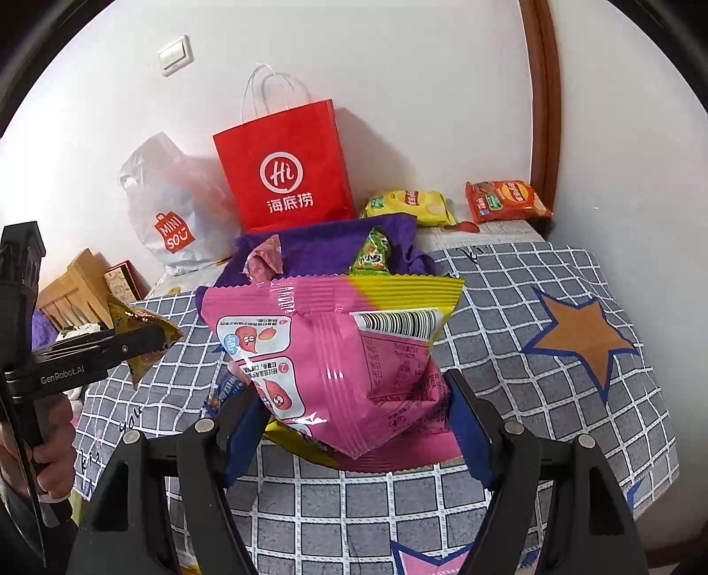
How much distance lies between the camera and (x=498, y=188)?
523 millimetres

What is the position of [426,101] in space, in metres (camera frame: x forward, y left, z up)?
(0.444, -0.137, 0.416)

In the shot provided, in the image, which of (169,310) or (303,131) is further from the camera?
(169,310)

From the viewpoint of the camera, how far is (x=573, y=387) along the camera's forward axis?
21.7cm

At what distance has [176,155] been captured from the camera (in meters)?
0.397

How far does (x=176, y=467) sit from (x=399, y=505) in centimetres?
19.8

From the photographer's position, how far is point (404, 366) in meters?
0.091

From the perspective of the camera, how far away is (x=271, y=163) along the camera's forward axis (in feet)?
1.445

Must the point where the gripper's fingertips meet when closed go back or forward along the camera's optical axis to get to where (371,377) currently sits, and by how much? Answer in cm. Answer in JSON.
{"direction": "back", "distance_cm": 4.6}

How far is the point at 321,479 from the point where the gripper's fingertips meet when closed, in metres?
0.152

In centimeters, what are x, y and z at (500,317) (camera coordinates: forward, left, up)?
(31.7, -17.9, -2.1)

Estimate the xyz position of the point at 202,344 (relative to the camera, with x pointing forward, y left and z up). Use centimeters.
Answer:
(36.3, 24.2, -6.6)

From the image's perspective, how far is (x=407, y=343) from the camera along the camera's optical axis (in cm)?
9.5

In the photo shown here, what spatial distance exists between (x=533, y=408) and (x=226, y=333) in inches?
10.61

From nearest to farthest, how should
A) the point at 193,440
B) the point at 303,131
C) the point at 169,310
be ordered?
1. the point at 193,440
2. the point at 303,131
3. the point at 169,310

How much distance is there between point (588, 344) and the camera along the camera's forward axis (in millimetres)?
248

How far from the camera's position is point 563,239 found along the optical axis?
0.505 m

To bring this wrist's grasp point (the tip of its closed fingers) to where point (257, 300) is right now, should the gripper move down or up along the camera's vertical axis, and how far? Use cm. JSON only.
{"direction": "up", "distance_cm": 3.7}

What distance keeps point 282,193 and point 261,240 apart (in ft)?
0.360

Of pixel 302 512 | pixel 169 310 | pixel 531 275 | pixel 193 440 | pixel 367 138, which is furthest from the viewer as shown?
pixel 367 138

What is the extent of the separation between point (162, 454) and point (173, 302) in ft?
1.623

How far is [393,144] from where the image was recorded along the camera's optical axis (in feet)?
1.691

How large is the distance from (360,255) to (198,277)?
37.2 cm

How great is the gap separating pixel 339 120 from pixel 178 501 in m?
0.680

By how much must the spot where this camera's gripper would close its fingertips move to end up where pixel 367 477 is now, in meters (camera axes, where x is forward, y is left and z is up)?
(0.076, -0.005, -0.120)

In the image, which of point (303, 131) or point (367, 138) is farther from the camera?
point (367, 138)

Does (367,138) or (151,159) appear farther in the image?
(367,138)
